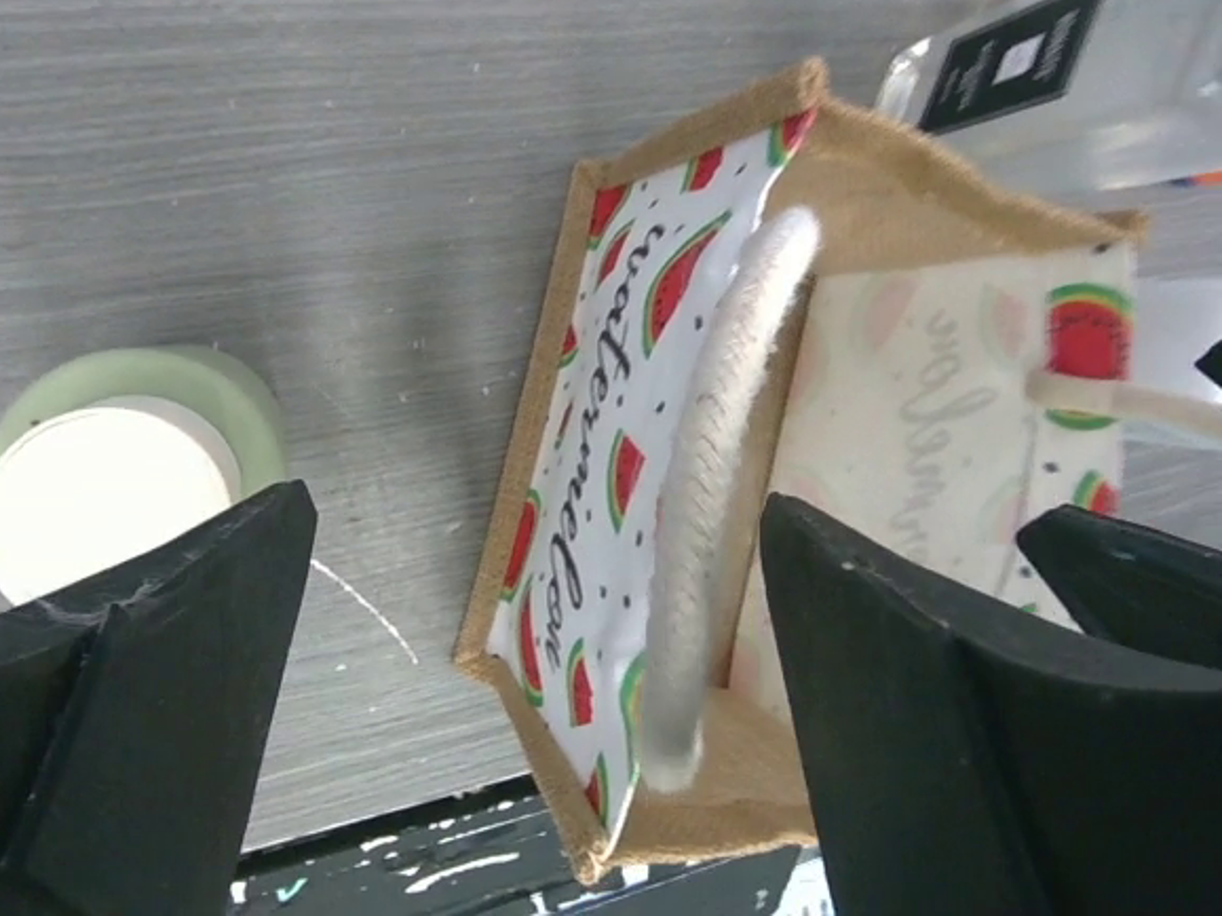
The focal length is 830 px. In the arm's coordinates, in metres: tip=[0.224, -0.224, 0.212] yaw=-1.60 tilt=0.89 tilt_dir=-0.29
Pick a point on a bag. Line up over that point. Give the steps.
Bag: at (661, 218)
Where the gripper would land: (387, 437)
Offset right in the picture ≈ 0.077 m
Offset up in the picture ≈ 0.077 m
Picture right, in the arm's axes = (cos(yaw), sin(yaw)) = (cos(-1.60), sin(-1.60)) = (-0.029, -1.000)
Picture up, in the arm's axes = (-sin(yaw), cos(yaw)) = (1.000, -0.029)
Move = offset right × picture right + offset up × picture up = 0.077 × (-0.029, -1.000) + 0.077 × (1.000, -0.029) = (0.075, -0.079) m
New position = tip + move = (0.224, -0.224) + (0.075, -0.079) = (0.299, -0.303) m
Distance to move = √(0.075² + (-0.079)²) = 0.109 m
Lined up before moving (within 0.02 m)? 0.109 ≥ 0.02, so no
